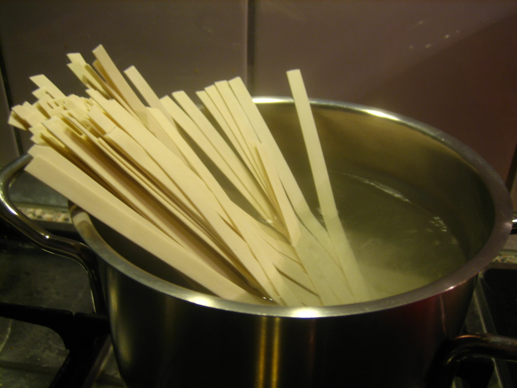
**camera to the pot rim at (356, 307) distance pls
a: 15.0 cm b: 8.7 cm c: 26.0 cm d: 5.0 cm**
c: 26.0 cm

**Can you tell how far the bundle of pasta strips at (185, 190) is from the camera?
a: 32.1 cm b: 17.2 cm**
a: 32.1 cm

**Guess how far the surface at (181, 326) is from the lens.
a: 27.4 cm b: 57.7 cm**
a: 27.4 cm

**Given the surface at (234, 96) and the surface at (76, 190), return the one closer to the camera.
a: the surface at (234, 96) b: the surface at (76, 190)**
b: the surface at (76, 190)

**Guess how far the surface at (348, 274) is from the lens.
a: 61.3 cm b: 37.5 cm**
b: 37.5 cm

